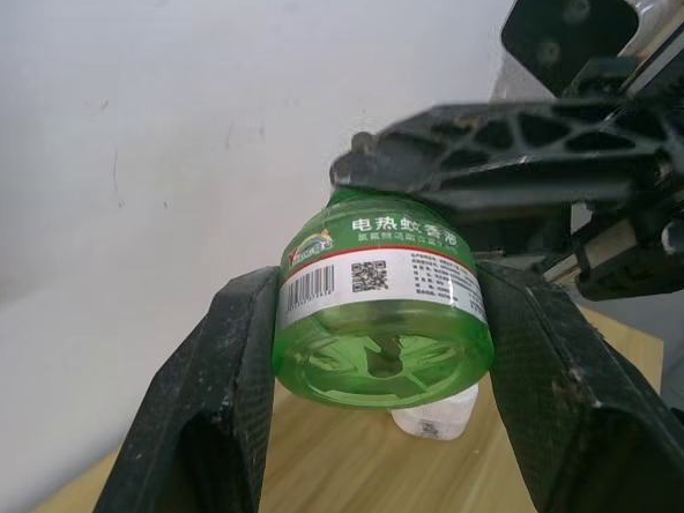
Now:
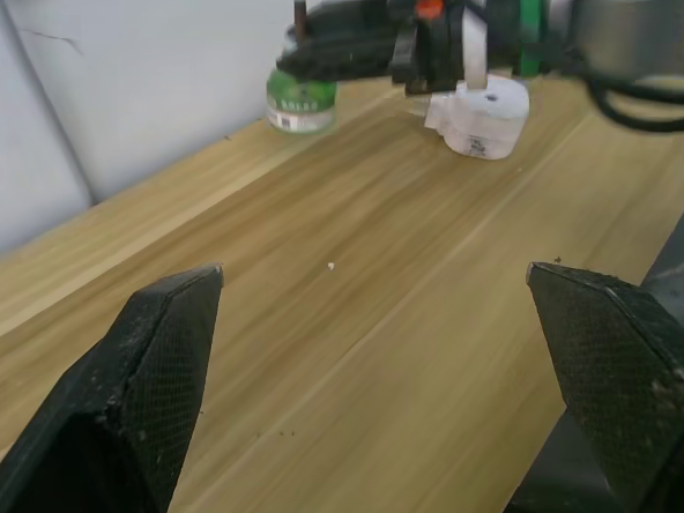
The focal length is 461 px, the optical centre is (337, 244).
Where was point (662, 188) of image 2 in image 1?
hidden
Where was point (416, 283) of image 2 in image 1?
out of view
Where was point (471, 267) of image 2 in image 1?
out of view
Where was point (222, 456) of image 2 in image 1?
out of view
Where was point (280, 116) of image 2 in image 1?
hidden
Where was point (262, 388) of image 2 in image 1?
out of view
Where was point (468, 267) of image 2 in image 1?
out of view
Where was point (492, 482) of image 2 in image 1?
out of view
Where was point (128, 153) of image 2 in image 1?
[22, 459]
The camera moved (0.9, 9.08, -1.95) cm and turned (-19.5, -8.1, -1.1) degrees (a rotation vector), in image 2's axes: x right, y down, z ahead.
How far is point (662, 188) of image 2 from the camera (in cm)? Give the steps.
Same point in image 1: hidden, so can't triangulate
Depth ≈ 34.3 cm
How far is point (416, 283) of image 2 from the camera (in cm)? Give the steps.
Same point in image 1: out of view, so can't triangulate
Depth ≈ 28.4 cm
